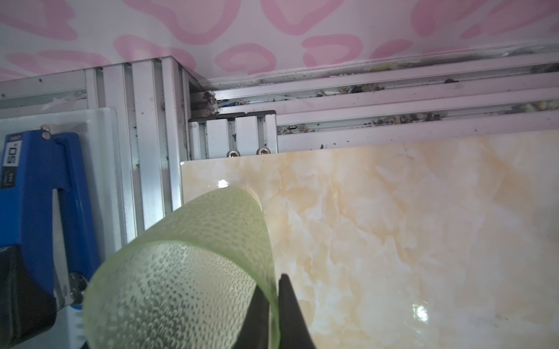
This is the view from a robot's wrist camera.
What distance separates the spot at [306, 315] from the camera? 17.3cm
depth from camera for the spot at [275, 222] 17.3cm
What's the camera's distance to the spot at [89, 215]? 18.2cm
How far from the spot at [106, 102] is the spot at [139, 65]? 4.7cm
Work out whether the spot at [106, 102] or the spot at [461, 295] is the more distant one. the spot at [106, 102]
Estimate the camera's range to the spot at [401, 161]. 16.2cm
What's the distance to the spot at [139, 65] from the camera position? 18.1cm
